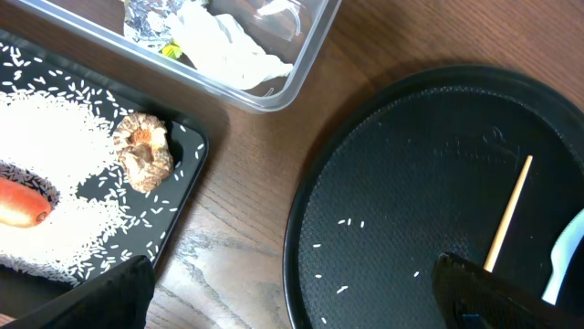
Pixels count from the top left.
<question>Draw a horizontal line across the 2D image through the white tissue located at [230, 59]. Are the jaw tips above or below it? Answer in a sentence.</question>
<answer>In the 2D image, the jaw tips are below the white tissue located at [230, 59].</answer>
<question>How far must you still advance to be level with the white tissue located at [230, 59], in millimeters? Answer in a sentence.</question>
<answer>The approach depth from the fingertips to the white tissue located at [230, 59] is about 188 mm.</answer>
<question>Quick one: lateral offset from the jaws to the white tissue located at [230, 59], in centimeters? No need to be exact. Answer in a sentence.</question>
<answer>The left/right displacement of the white tissue located at [230, 59] relative to the tool tip is 5 cm to the left.</answer>
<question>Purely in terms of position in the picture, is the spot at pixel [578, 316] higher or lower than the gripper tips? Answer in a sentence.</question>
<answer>The spot at pixel [578, 316] is lower in the picture.</answer>
